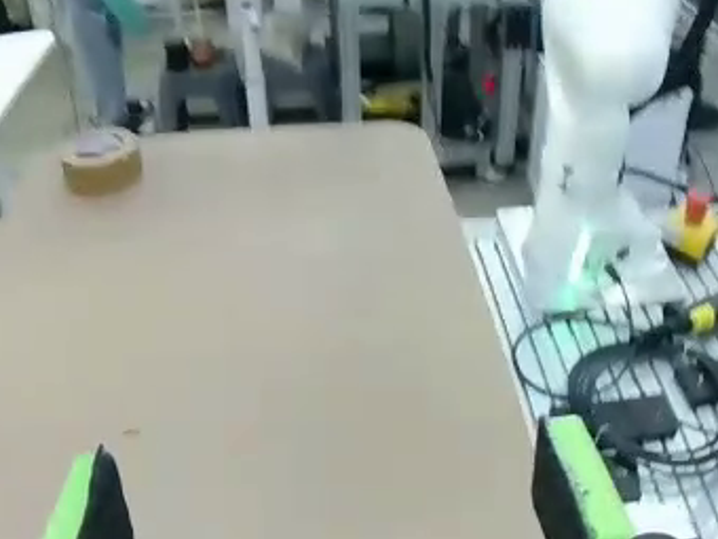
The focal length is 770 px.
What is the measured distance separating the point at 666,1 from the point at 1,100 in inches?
44.20

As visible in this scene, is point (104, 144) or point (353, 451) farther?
point (104, 144)

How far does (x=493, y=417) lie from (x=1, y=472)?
0.45 metres

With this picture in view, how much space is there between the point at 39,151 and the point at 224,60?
0.93 meters

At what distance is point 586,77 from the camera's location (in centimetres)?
87.5

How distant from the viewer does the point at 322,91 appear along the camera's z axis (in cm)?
269.4

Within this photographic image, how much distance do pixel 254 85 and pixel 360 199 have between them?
1642 millimetres

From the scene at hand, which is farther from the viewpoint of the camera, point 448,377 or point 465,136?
point 465,136

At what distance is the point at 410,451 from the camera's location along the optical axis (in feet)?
2.16

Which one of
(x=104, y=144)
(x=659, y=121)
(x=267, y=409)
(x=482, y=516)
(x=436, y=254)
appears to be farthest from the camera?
(x=659, y=121)

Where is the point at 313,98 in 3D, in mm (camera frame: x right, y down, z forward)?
(-157, -614, 2707)

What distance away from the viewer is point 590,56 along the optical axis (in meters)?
0.84

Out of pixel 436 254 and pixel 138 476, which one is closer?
pixel 138 476

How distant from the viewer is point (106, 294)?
32.35 inches

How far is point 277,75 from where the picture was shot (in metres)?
2.70

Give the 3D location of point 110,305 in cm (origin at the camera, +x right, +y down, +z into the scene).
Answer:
(-26.9, 4.1, 80.4)

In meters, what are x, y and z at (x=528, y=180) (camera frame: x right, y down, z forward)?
(0.659, -0.333, 2.893)

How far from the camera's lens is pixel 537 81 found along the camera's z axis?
237.0 centimetres

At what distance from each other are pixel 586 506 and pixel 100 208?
93.7cm

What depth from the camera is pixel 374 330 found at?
2.561 ft

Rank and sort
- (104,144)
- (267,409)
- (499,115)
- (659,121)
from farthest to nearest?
(499,115) → (659,121) → (104,144) → (267,409)

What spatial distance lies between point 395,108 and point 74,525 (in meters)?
2.98

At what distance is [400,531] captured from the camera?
59.3 cm
